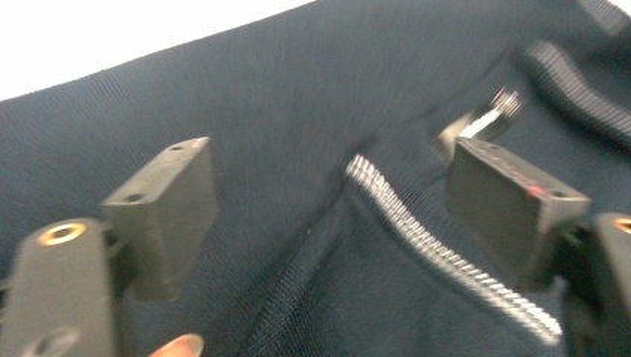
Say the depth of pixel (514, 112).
196 millimeters
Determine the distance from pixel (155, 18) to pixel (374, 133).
142 millimeters
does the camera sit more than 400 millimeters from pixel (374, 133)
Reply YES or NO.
NO
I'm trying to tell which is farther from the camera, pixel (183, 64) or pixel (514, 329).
pixel (183, 64)
